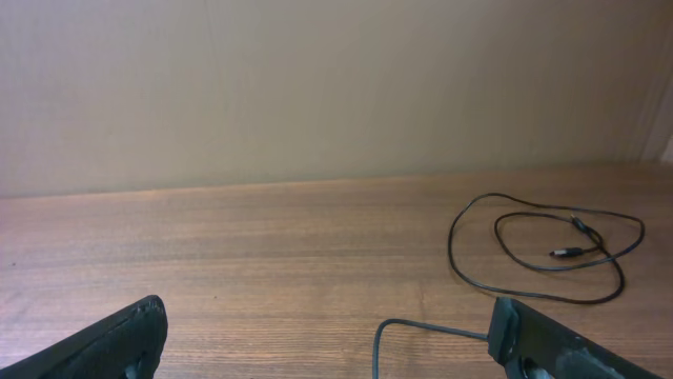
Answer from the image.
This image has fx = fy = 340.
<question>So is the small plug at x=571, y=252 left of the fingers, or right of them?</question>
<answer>Right.</answer>
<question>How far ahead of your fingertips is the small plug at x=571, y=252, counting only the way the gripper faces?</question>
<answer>Approximately 25.0 cm.</answer>
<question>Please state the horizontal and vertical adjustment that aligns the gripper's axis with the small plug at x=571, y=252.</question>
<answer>26.9 cm to the right, 15.4 cm down.</answer>
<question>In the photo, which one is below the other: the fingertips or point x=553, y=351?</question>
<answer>Point x=553, y=351.</answer>
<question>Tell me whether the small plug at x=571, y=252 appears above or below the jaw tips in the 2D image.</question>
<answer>Above.</answer>
